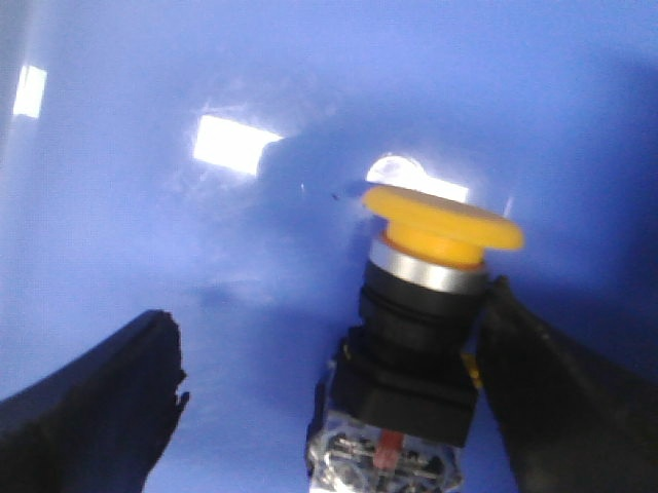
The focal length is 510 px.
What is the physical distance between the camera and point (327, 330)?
137 mm

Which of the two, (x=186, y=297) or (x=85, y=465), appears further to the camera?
(x=186, y=297)

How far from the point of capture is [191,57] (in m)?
0.129

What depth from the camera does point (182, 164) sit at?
0.133 meters

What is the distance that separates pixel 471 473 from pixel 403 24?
0.121 meters

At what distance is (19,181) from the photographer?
0.132 m

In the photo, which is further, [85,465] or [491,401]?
[491,401]

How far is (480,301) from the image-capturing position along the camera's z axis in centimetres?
11.5

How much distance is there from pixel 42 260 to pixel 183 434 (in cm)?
6.1

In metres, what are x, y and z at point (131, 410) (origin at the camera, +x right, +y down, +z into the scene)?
(-0.035, 0.032, 0.089)

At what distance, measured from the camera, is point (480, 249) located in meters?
0.113

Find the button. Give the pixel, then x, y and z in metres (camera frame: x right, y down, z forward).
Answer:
(416, 339), at (0.019, 0.025, 0.113)

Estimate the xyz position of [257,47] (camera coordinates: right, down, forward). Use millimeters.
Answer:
(-18, -45, 128)

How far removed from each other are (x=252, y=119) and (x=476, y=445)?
10.6 cm

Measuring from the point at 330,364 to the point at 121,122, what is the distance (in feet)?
0.269

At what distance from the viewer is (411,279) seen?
111 millimetres

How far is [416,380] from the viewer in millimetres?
113

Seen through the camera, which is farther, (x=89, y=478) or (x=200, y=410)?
(x=200, y=410)
